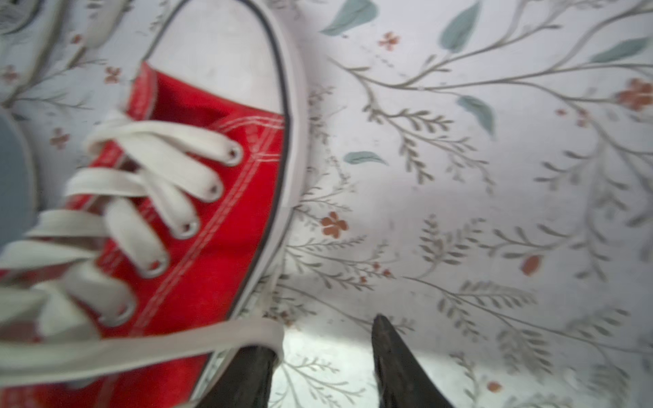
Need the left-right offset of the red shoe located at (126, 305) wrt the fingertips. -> Centering the tool tip on the red shoe located at (126, 305) calls for a sideways translation of 7 centimetres left.
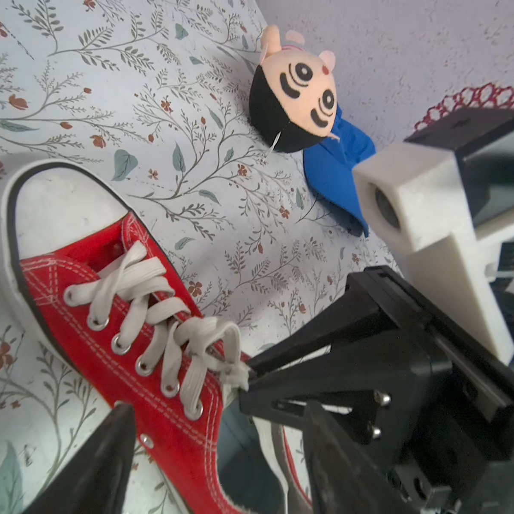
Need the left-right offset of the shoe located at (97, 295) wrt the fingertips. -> Centering the tool tip on the shoe located at (97, 295) calls for a sideways translation of 7 centimetres left.
